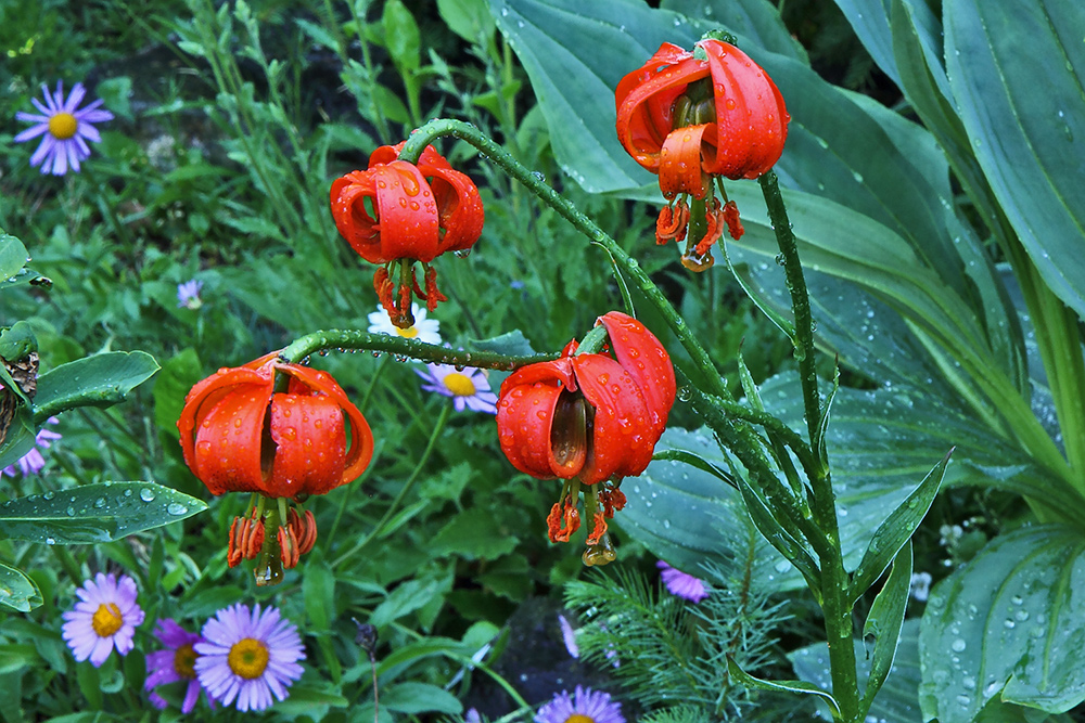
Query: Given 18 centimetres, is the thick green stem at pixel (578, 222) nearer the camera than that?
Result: no
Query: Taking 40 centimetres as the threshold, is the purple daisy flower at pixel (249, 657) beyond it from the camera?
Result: yes
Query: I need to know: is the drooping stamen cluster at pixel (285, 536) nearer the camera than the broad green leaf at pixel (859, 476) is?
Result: yes
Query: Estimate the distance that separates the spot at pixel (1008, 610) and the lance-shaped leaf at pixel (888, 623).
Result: 12 centimetres
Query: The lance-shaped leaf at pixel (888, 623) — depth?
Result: 43 centimetres
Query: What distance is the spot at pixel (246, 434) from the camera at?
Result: 33 centimetres
